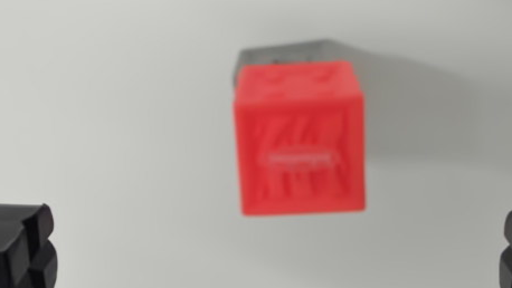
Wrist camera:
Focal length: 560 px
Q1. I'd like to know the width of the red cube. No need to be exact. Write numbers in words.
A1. fifty-two millimetres

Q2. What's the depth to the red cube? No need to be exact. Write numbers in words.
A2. two hundred thirty-three millimetres

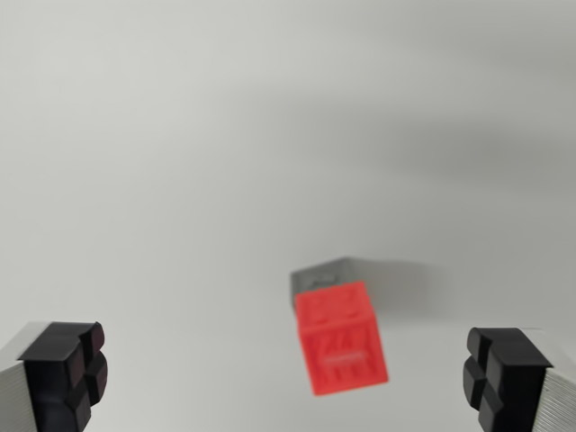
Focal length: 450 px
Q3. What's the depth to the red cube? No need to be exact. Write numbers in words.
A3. three hundred eighteen millimetres

